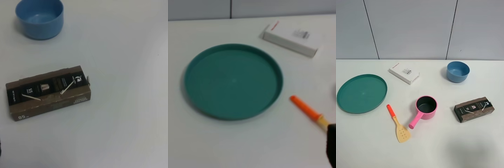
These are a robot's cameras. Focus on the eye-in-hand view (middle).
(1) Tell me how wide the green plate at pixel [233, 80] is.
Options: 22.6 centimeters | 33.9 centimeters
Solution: 22.6 centimeters
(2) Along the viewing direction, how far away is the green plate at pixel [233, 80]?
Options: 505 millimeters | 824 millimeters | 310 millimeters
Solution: 505 millimeters
